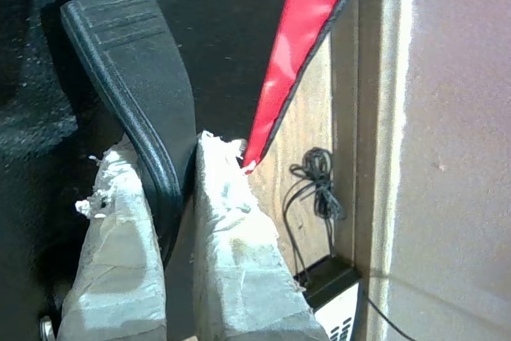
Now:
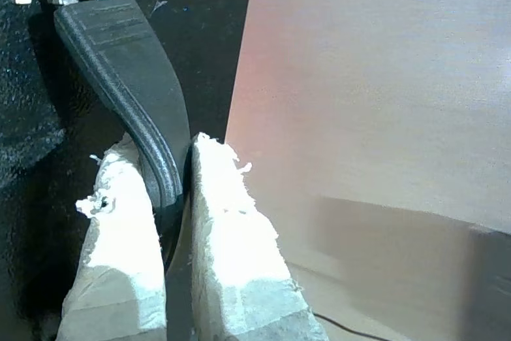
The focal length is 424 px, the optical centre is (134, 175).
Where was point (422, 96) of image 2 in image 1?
out of view
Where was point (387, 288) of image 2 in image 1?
out of view
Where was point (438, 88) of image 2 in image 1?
out of view
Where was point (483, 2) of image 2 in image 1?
out of view
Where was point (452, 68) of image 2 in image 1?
out of view
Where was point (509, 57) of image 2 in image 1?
out of view
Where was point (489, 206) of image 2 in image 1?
out of view
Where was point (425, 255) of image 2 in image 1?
out of view
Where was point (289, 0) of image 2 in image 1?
out of view
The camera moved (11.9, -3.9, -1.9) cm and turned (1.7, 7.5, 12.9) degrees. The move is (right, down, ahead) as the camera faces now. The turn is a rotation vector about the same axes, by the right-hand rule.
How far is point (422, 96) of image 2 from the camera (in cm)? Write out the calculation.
Same point in image 1: out of view, so can't triangulate
Depth ≈ 27.2 cm
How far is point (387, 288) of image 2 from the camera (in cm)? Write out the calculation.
Same point in image 1: out of view, so can't triangulate
Depth ≈ 41.3 cm
